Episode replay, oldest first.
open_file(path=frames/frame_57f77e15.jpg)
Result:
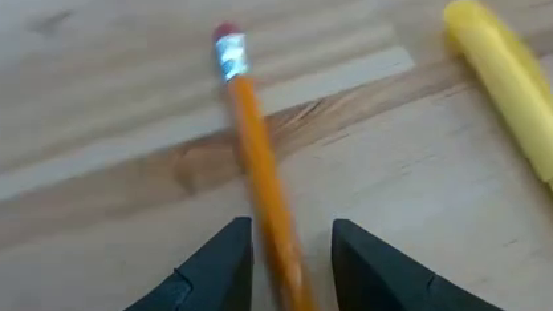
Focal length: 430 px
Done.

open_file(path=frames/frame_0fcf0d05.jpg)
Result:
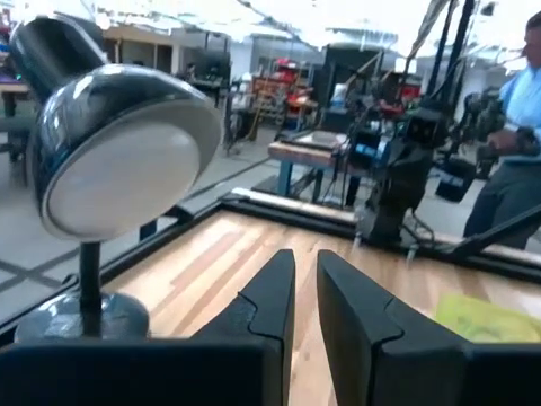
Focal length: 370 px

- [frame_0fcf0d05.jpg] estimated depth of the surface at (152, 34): 184.1 inches
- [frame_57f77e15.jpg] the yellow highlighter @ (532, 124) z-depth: 4.3 inches
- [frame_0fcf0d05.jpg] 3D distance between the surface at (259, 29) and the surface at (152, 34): 54.0 inches
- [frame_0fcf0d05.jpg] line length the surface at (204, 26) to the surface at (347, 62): 84.3 inches
